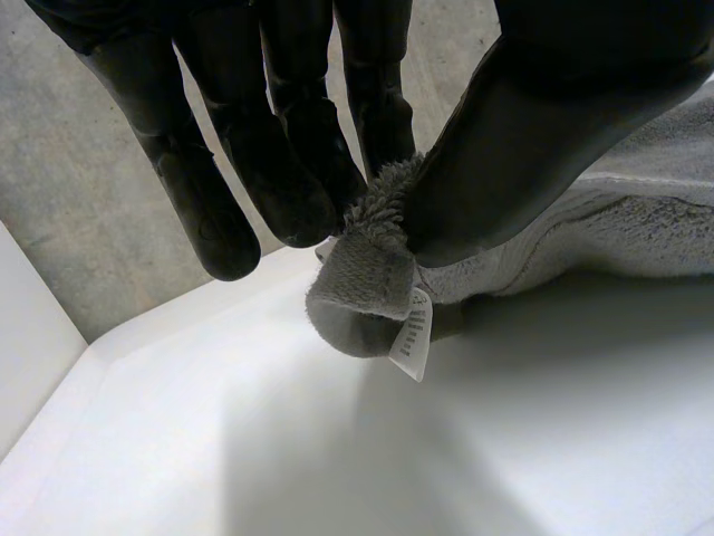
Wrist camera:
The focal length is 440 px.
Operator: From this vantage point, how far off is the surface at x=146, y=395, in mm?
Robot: 331
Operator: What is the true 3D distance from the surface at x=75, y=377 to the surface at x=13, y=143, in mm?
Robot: 285
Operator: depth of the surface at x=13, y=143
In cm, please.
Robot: 50.3
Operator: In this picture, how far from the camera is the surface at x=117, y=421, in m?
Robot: 0.313
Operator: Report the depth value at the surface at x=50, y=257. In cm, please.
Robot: 54.1
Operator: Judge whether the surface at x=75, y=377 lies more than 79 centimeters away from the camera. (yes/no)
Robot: No
